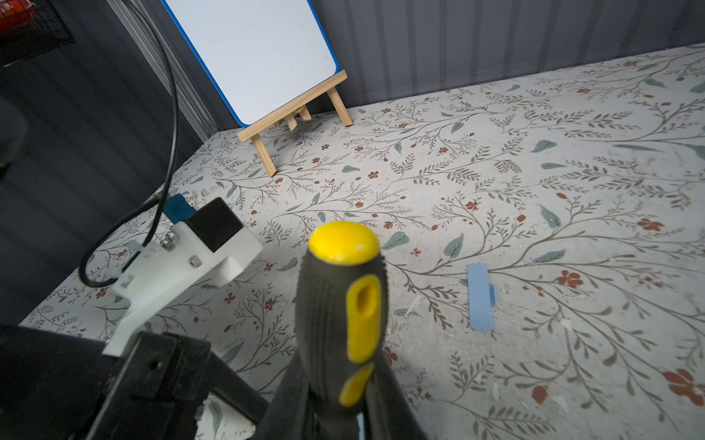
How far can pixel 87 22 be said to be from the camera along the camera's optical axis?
19.99 inches

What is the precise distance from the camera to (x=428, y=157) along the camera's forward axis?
1.256 ft

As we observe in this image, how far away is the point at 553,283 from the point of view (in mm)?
215

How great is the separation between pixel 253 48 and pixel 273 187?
0.711 ft

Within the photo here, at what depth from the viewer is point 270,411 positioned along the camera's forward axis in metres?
0.063

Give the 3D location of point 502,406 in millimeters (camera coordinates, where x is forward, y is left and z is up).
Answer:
(172, -112, -124)

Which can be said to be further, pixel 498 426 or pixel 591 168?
pixel 591 168

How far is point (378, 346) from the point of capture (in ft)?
0.201

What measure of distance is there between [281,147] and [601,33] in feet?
1.966

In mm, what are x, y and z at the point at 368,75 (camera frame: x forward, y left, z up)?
(567, -62, 301)

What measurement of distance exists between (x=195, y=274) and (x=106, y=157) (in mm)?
596

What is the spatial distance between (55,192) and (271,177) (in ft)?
1.307

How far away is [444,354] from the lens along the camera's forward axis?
0.664 ft

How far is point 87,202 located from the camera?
499 millimetres

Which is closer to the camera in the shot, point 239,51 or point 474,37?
point 239,51

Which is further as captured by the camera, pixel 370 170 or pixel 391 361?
pixel 370 170

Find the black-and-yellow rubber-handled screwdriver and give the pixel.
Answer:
[343, 297]

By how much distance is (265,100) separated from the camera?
0.429 meters
